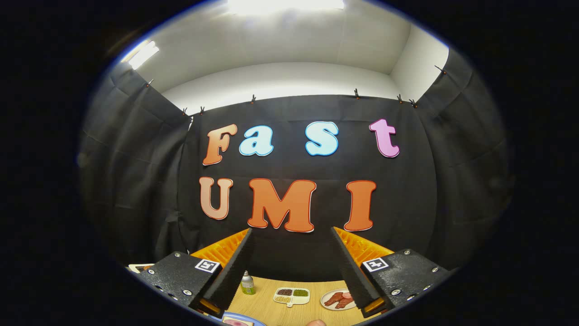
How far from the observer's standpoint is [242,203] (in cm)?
81.8

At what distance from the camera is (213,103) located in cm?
150.8

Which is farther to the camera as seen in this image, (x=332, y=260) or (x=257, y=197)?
(x=257, y=197)

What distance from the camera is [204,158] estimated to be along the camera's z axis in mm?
1034

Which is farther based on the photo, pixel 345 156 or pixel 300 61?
pixel 300 61

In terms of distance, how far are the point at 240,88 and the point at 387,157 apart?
70.76 inches

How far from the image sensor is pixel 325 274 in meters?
0.586

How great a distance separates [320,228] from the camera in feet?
2.196

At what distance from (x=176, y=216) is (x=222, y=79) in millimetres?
2122

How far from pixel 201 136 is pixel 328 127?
1.094 m

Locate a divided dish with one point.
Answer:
(291, 296)

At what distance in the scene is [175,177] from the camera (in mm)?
991

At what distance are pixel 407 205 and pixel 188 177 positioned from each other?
5.090 ft

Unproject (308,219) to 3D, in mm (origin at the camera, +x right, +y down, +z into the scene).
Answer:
(77, 289, 692)

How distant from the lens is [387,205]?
2.077ft

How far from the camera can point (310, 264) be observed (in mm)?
620

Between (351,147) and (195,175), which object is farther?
(195,175)

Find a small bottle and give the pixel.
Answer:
[248,283]

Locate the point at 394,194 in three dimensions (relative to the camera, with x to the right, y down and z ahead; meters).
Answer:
(0.531, 0.158, 0.640)
